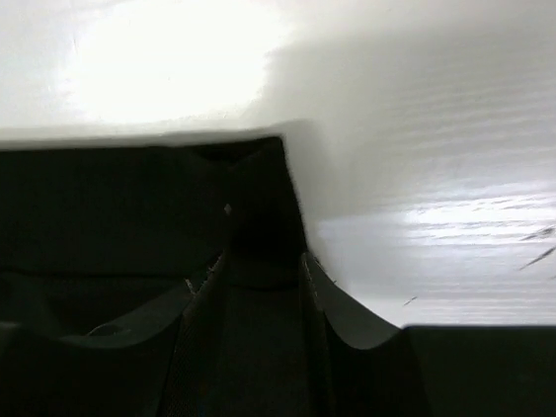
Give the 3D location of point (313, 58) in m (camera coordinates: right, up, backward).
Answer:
(0.012, 0.051, -0.133)

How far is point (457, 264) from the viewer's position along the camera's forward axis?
163 millimetres

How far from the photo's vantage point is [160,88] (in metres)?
0.144

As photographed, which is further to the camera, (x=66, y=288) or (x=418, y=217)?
(x=66, y=288)

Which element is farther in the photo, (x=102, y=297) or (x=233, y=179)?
(x=102, y=297)

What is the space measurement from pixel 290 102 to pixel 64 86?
88 mm

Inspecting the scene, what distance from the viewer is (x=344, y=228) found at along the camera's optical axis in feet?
0.530

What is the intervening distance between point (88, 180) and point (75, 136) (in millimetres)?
19

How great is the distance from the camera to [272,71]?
0.137 m

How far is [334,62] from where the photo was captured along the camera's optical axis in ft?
0.436

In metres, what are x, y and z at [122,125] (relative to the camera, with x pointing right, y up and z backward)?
(-0.061, 0.033, -0.153)

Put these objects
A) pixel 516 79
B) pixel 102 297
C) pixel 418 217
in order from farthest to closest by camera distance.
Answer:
pixel 102 297 > pixel 418 217 > pixel 516 79

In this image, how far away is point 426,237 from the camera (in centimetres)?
15.9

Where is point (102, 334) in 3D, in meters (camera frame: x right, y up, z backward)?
(-0.033, -0.023, -0.071)

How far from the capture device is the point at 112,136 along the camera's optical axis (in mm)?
155

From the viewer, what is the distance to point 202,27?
0.133 m

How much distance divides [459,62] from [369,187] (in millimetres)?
53

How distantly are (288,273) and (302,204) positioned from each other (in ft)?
0.102

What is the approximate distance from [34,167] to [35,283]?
60mm

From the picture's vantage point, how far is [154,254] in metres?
0.175

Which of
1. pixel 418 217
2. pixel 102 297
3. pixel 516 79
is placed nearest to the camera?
pixel 516 79

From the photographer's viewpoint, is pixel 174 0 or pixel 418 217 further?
pixel 418 217
